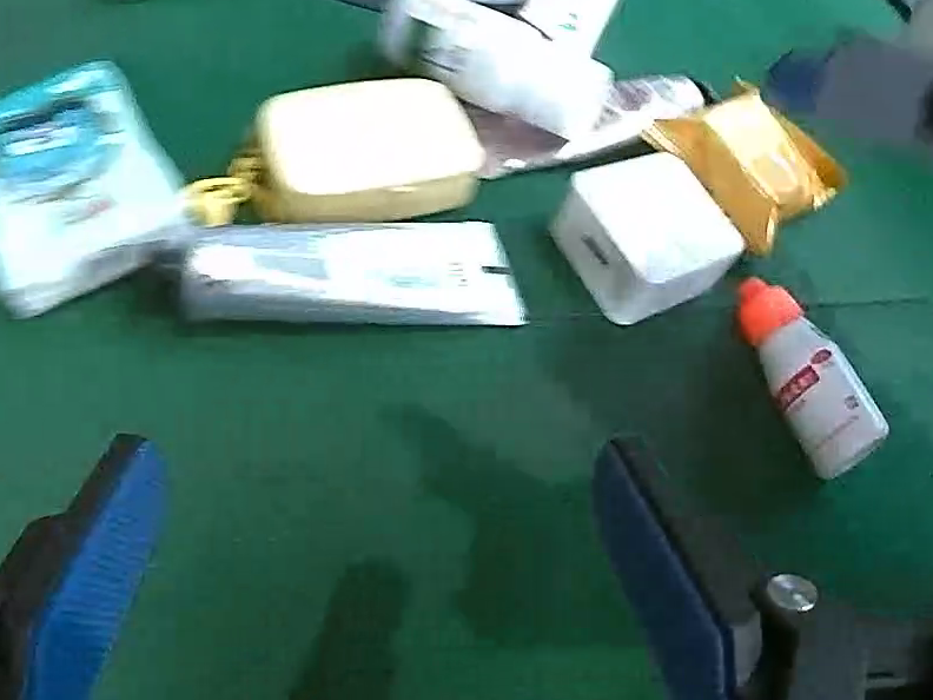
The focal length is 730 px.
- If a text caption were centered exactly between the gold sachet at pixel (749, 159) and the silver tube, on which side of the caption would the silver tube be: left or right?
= left
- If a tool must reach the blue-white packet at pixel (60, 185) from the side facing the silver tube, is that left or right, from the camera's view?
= right
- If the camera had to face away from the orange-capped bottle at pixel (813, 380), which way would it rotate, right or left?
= left
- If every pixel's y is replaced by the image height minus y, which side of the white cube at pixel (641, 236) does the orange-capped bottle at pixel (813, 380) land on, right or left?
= right
